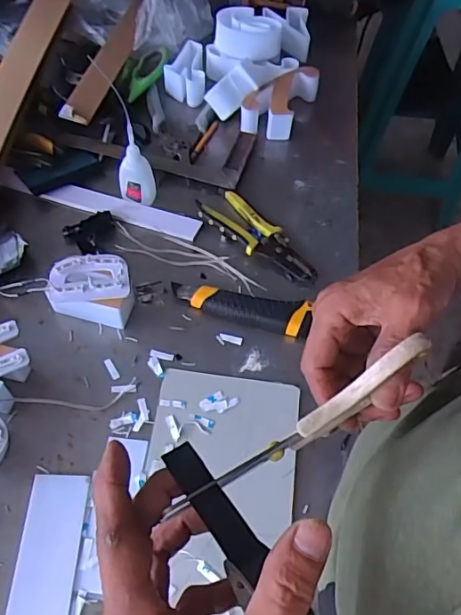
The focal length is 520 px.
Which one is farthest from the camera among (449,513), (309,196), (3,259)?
(309,196)

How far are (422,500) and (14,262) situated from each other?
0.489m

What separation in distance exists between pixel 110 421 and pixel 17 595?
163 mm

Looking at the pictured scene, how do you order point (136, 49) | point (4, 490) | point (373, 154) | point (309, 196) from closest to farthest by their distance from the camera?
1. point (4, 490)
2. point (309, 196)
3. point (136, 49)
4. point (373, 154)

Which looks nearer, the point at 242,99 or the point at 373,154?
the point at 242,99

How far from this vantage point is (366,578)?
0.944 ft

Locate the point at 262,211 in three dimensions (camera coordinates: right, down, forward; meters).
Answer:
(0.040, -0.120, 0.652)

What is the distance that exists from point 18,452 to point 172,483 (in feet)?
0.912

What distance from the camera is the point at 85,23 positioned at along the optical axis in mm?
789

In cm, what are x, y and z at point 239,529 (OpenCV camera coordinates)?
(0.5, 11.2, 26.1)

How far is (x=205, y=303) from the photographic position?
1.893 feet

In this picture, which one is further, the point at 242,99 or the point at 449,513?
the point at 242,99

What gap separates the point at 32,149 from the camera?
0.673 metres

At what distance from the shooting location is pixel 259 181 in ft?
2.245

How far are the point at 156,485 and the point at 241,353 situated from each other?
0.954 feet

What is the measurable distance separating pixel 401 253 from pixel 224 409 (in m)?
0.246

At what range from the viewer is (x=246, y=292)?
0.588m

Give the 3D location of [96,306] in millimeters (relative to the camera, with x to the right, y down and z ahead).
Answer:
(-139, -1, 539)

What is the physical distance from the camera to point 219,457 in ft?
1.605

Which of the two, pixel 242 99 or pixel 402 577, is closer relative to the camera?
pixel 402 577

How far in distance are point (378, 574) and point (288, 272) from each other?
0.379 metres

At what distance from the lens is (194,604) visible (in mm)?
274

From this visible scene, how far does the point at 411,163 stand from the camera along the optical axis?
1743 mm
